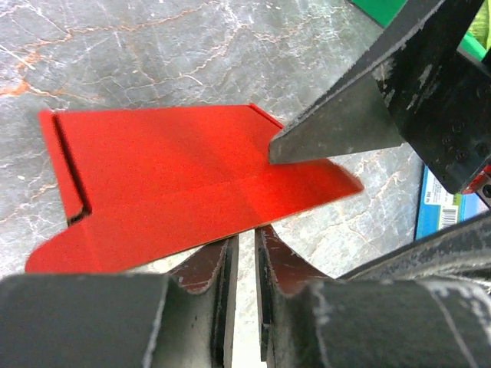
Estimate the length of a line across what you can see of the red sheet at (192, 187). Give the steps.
Actual size ≈ 13.6 cm
Endpoints: (61, 192), (358, 181)
Size in the image = √((358 − 61)² + (192 − 181)²) = 297 px
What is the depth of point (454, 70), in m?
0.129
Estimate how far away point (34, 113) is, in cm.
15.4
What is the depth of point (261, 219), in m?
0.116
